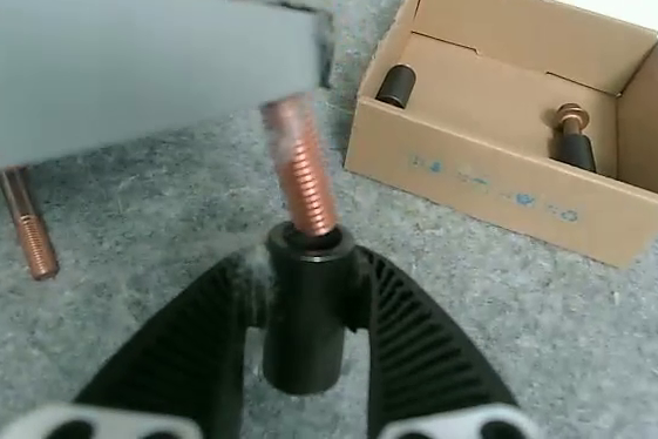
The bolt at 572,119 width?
2.0 centimeters
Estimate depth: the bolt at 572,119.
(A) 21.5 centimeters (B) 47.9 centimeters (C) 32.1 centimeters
C
